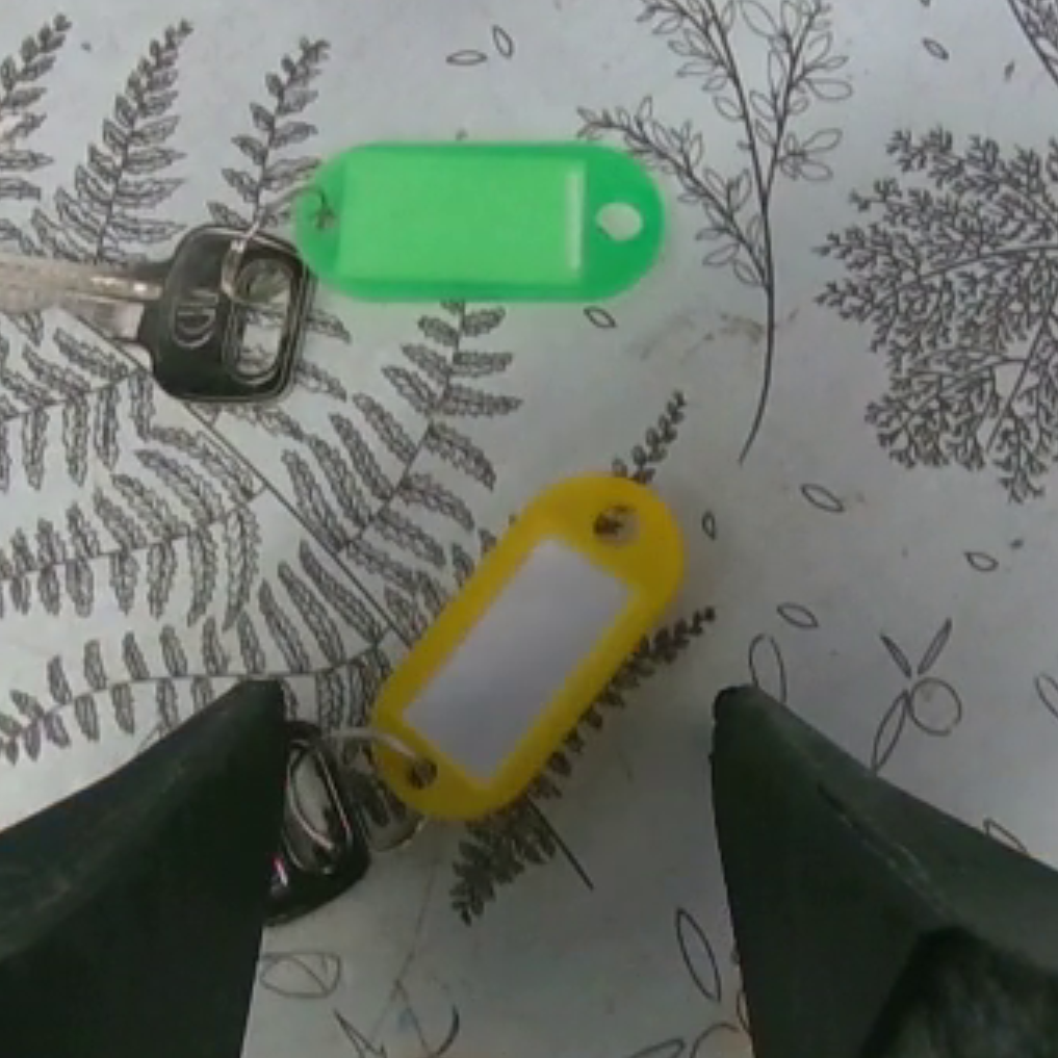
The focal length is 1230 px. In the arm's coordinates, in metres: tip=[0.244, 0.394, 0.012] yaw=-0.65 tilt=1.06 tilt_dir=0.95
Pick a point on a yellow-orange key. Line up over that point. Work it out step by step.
Yellow-orange key: pixel (529, 644)
Going straight down, the gripper lands at: (495, 718)
Gap right in the picture ≈ 0.003 m
Gap up in the picture ≈ 0.009 m
Picture right, in the arm's axes = (cos(yaw), sin(yaw)) = (cos(-0.65), sin(-0.65)) = (0.796, -0.605)
Picture up, in the arm's axes = (-sin(yaw), cos(yaw)) = (0.605, 0.796)
Move = gap right × picture right + gap up × picture up = 0.003 × (0.796, -0.605) + 0.009 × (0.605, 0.796) = (0.008, 0.005) m
New position = tip + move = (0.244, 0.394) + (0.008, 0.005) = (0.252, 0.399) m
Distance to move = √(0.008² + 0.005²) = 0.009 m
Already lined up (within 0.02 m)? 0.009 < 0.02, so yes
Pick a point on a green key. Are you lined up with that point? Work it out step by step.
Green key: pixel (404, 223)
Going straight down, the gripper lands at: (495, 718)
Gap right in the picture ≈ -0.013 m
Gap up in the picture ≈ 0.065 m
Picture right, in the arm's axes = (cos(yaw), sin(yaw)) = (cos(-0.65), sin(-0.65)) = (0.796, -0.605)
Picture up, in the arm's axes = (-sin(yaw), cos(yaw)) = (0.605, 0.796)
Move = gap right × picture right + gap up × picture up = -0.013 × (0.796, -0.605) + 0.065 × (0.605, 0.796) = (0.029, 0.060) m
New position = tip + move = (0.244, 0.394) + (0.029, 0.060) = (0.273, 0.454) m
Distance to move = √(0.029² + 0.060²) = 0.067 m
Lined up (within 0.02 m)? 0.067 ≥ 0.02, so no
